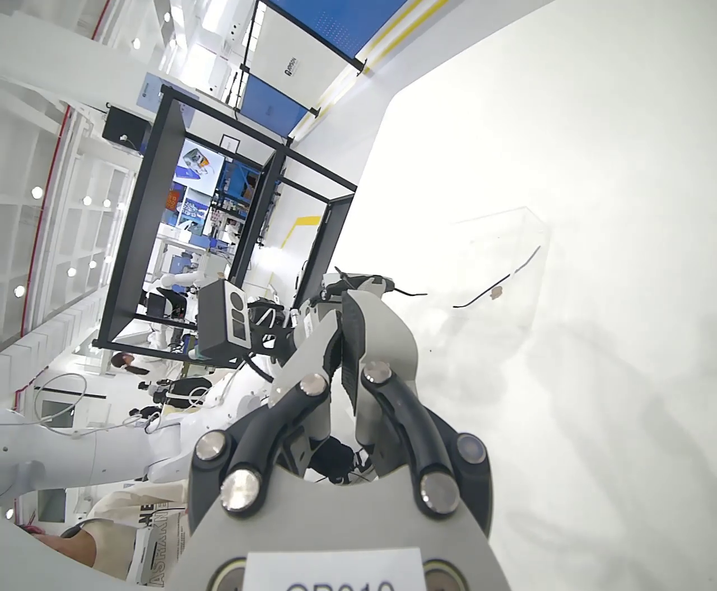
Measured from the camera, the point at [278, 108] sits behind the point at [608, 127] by 3.494 meters.
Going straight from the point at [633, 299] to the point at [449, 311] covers 0.161 meters.
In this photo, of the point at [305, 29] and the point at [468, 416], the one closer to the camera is the point at [468, 416].
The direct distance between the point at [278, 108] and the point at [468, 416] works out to 4.580 meters.
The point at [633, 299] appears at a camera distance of 0.178 meters.
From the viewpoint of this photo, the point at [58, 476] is 0.352 meters away.
